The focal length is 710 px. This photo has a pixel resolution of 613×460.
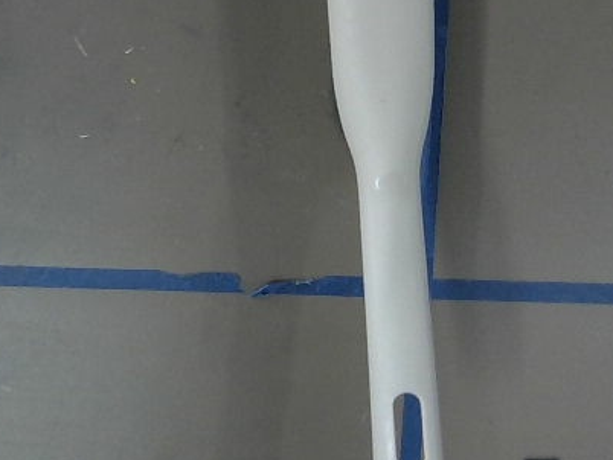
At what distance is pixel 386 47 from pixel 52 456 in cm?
24.8

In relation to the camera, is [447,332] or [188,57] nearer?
[188,57]

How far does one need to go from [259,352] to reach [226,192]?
3.06 inches

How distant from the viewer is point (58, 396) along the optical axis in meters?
0.334

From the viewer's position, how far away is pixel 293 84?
31.4 cm

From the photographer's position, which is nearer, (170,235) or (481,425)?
(170,235)

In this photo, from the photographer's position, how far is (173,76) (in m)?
0.311

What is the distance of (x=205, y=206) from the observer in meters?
0.322

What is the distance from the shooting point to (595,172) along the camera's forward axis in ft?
1.072

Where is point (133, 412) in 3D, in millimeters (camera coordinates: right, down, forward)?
(-84, 88, 337)

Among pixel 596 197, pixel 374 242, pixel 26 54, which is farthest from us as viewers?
pixel 596 197

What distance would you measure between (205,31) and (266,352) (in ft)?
0.493

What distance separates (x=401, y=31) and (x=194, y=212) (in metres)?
0.124

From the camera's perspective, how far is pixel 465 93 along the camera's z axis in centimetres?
31.8

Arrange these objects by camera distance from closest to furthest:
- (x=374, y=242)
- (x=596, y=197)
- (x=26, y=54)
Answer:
(x=374, y=242) < (x=26, y=54) < (x=596, y=197)

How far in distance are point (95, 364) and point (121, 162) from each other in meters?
0.098

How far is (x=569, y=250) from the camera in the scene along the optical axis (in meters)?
0.333

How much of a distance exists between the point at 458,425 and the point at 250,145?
0.166 m

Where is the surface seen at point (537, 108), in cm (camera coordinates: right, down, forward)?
(10.1, -5.3, 32.0)

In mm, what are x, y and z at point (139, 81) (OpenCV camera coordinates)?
(-74, -66, 310)

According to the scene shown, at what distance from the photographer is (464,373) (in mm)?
341

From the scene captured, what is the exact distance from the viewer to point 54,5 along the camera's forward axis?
0.303m

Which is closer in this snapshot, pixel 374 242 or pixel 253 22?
pixel 374 242
